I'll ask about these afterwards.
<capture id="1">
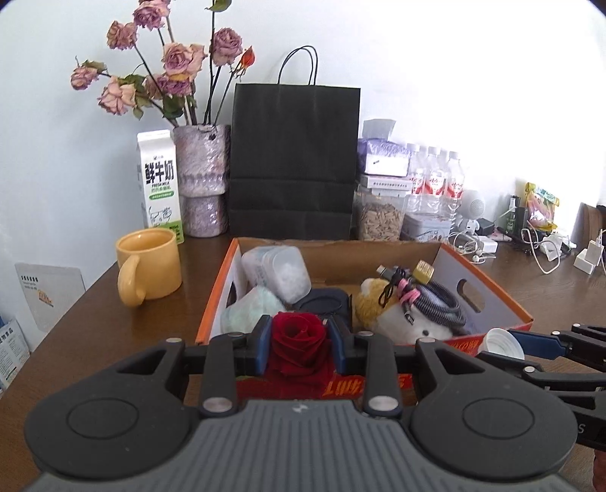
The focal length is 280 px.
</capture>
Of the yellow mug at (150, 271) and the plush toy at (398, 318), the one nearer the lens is the plush toy.
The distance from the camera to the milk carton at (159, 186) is 48 cm.
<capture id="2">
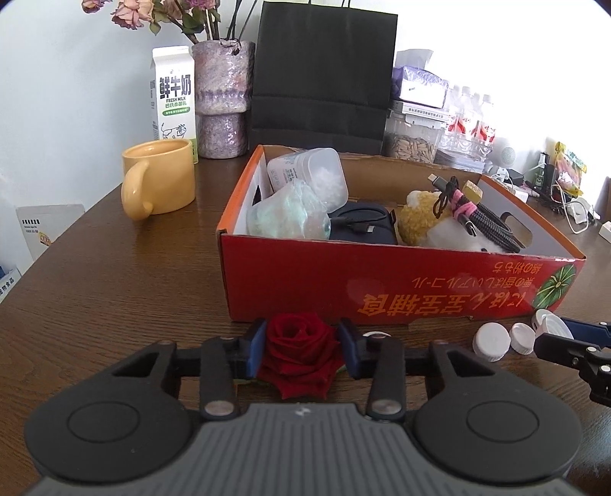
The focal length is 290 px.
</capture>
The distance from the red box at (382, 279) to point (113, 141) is 74 cm.
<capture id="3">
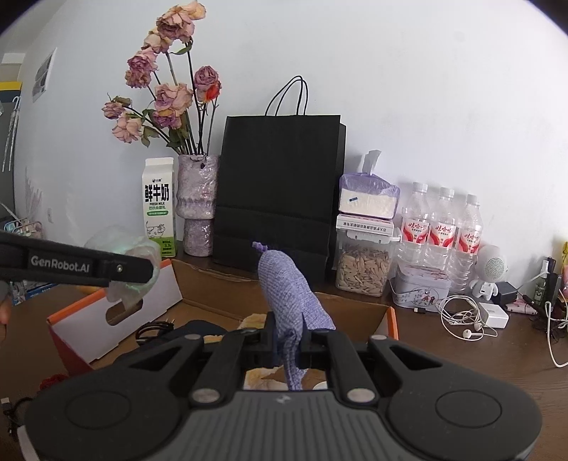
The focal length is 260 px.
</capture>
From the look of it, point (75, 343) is 21 cm from the camera.
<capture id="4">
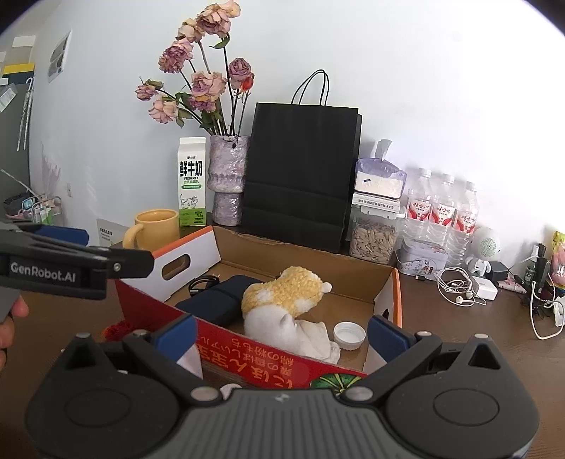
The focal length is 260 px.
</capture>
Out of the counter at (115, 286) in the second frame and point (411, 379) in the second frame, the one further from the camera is the counter at (115, 286) in the second frame.
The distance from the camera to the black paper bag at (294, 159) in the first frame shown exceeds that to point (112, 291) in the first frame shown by 17 cm.
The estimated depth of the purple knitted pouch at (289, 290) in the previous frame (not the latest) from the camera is 13 cm.
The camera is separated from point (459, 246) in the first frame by 59 cm.
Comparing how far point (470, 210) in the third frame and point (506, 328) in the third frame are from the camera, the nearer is point (506, 328) in the third frame.
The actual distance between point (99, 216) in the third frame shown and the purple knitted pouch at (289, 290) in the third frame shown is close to 108 cm.
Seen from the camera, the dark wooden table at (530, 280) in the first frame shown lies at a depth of 45 cm.
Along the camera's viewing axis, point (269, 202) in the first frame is 56 cm out.
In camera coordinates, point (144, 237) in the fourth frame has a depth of 45 cm.
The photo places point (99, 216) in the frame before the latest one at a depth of 88 cm.
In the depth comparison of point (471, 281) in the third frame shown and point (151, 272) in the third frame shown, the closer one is point (151, 272) in the third frame shown.
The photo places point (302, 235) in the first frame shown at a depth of 59 cm.
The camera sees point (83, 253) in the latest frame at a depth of 10 cm.
